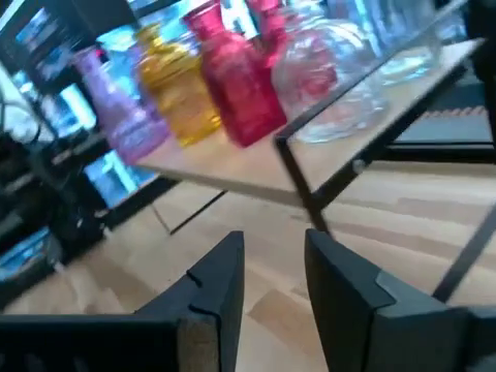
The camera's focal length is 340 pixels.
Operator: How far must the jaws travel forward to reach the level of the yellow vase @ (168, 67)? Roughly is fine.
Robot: Around 284 millimetres to go.
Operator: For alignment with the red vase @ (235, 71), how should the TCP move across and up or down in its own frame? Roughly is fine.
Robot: The in-plane displacement from the gripper axis to the red vase @ (235, 71) amounts to 17 millimetres to the left and 48 millimetres up.
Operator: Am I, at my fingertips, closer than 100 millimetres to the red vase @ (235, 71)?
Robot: no
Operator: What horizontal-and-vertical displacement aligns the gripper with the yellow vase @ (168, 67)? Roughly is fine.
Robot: Move 90 millimetres to the left and 49 millimetres up.
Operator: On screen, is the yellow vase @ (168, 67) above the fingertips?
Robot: Yes.
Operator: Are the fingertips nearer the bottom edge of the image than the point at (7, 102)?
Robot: Yes.
